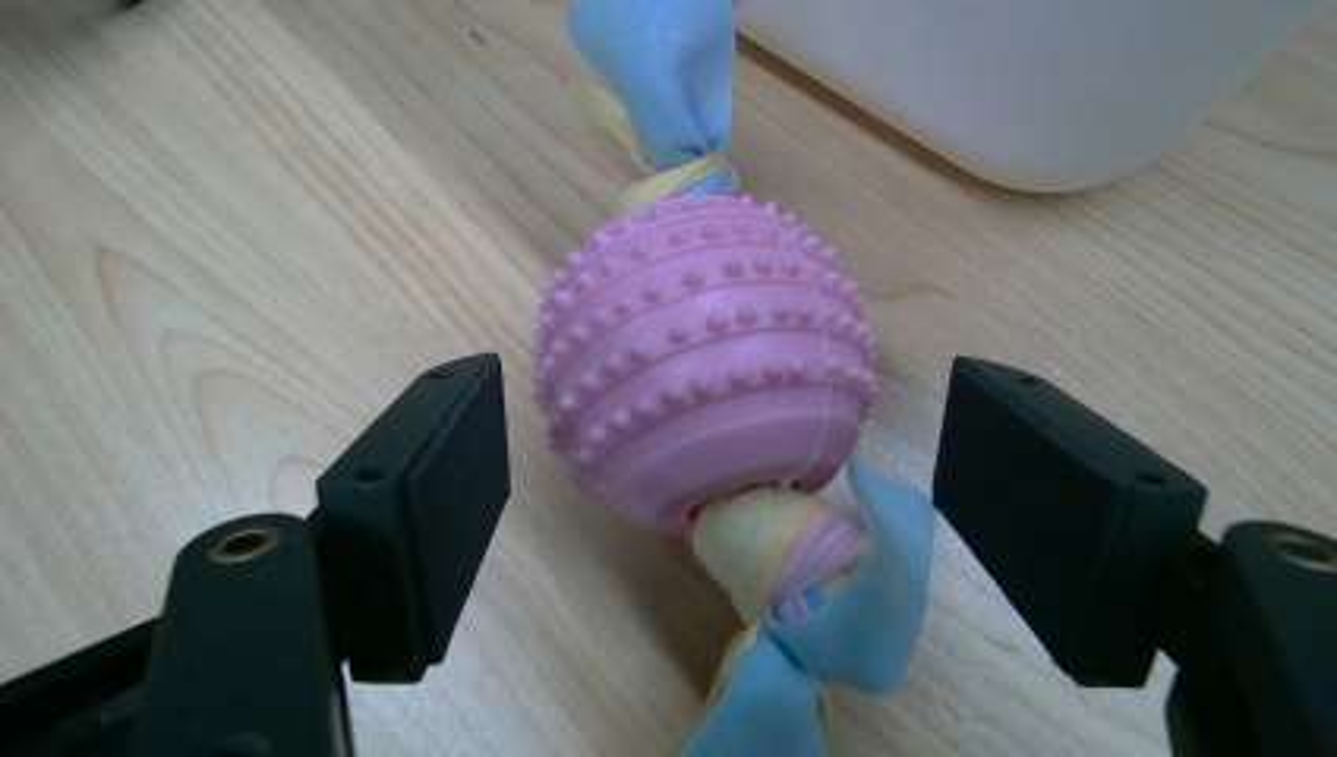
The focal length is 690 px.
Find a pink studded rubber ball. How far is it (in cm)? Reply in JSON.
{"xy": [707, 345], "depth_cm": 7.8}
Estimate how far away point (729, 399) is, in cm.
7.7
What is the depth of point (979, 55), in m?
0.130
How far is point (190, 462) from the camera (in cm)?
14.4
